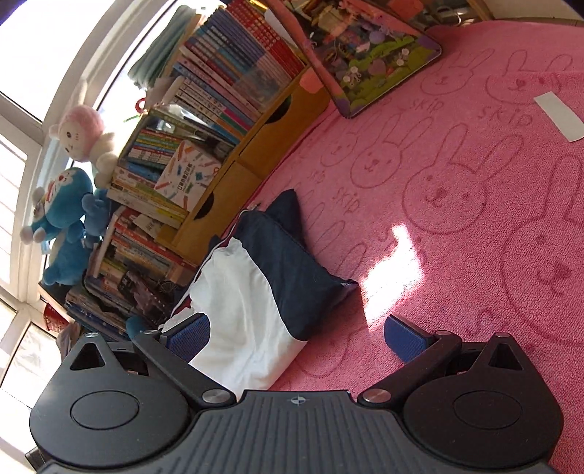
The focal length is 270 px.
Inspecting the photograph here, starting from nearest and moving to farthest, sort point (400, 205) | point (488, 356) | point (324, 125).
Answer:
point (488, 356)
point (400, 205)
point (324, 125)

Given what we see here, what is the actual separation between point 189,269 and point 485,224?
0.587 meters

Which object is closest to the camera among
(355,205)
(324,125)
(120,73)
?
(355,205)

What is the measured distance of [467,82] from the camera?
197 millimetres

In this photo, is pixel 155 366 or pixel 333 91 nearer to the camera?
pixel 155 366

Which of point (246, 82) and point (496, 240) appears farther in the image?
point (246, 82)

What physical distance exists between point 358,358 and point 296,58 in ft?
1.747

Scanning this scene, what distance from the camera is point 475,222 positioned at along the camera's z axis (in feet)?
0.462

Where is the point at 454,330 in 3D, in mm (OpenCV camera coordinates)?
(83, 42, 123)

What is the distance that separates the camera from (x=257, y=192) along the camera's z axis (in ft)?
1.732

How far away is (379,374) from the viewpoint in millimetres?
144

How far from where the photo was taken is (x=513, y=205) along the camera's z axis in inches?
4.80

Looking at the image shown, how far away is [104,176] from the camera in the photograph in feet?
1.646

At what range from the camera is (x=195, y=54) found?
16.02 inches

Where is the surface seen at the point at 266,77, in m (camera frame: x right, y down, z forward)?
(-0.061, -0.342, 0.459)

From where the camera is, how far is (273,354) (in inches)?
7.85

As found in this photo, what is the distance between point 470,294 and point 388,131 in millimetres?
213

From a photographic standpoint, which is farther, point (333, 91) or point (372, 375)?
point (333, 91)

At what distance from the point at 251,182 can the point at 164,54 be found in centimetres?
35.5

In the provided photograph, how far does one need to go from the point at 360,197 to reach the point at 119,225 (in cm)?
51.6

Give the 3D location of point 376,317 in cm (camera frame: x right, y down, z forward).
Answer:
(5.1, 4.3, 16.9)

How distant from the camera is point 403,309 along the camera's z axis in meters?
0.156

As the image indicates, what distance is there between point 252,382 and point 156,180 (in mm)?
512
